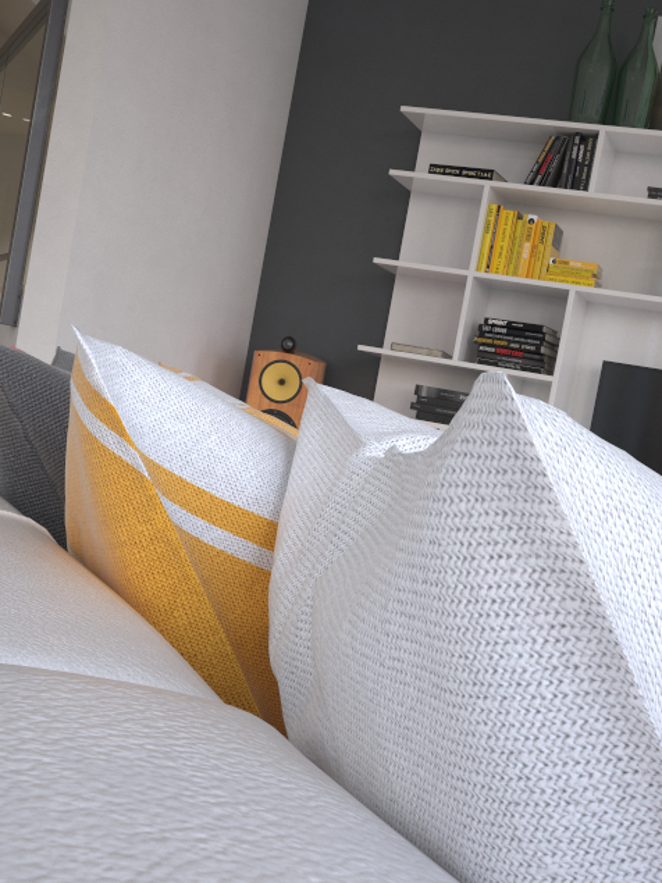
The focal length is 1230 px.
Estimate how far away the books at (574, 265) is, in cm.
477.5
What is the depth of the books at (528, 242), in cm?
483.1
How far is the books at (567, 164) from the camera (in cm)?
477.3
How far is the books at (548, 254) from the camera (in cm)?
480.9
